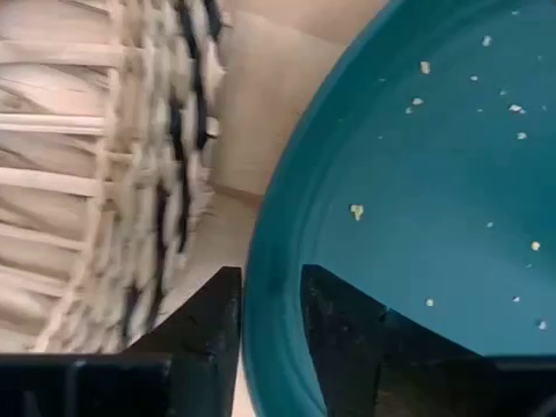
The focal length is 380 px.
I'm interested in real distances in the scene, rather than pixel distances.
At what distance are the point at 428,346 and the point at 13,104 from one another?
10.5cm

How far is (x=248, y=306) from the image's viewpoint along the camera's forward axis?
0.103 m

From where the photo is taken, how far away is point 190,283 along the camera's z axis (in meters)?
0.113

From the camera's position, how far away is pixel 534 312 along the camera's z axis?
125 mm

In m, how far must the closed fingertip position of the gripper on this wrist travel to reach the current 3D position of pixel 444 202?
0.052

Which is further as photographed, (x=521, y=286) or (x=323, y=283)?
(x=521, y=286)

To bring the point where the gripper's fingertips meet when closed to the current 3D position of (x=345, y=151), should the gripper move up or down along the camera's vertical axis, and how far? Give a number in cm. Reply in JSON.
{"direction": "up", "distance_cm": 3.5}

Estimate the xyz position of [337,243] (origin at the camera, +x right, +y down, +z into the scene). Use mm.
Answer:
(17, 10, 111)

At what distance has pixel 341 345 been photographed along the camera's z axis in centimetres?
7.6

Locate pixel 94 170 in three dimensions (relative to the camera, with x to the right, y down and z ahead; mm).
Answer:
(-49, -10, 96)

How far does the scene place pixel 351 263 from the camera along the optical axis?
0.113m

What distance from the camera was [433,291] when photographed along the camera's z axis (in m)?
0.119

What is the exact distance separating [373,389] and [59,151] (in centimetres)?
9.1

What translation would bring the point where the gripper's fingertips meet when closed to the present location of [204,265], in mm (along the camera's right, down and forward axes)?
(-22, -2, 1)

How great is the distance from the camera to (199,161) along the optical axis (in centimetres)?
9.9

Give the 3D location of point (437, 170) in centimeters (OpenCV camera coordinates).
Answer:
(4.4, -1.1, 11.0)

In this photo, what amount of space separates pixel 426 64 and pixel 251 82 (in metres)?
0.045

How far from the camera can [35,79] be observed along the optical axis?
0.087 meters

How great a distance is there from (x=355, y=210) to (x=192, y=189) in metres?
0.046

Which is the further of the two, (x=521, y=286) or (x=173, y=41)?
(x=521, y=286)

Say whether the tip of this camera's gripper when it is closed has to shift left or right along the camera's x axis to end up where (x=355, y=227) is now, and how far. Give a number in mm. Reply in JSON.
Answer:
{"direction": "right", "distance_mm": 22}

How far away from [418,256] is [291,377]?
5.3cm

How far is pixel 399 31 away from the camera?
0.318ft

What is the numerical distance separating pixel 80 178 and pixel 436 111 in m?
0.097
